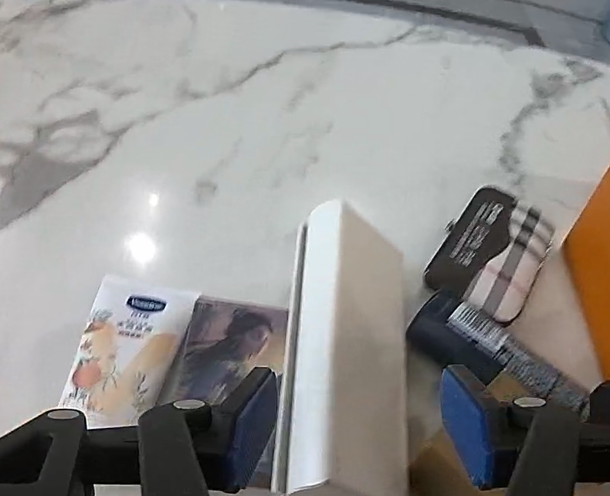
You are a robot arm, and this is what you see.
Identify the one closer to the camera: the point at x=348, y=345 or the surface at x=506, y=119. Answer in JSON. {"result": "point at x=348, y=345"}
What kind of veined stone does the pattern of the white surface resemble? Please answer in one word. Marble.
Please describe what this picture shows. A gripper with blue pads is positioned over a glossy pale surface holding a packet with fruit illustrations, a picture card, an upright white object, a dark cylindrical item and a small patterned case.
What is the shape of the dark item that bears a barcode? The dark item with the barcode is cylindrical.
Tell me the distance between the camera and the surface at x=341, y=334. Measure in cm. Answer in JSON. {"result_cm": 25.6}
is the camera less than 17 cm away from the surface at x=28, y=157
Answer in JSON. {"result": false}
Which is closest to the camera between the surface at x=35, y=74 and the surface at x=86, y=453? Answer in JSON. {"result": "surface at x=86, y=453"}
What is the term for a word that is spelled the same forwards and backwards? Such a word is called a palindrome.
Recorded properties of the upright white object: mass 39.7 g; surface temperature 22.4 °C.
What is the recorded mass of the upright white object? The recorded mass of the upright white object is 39.7 g.
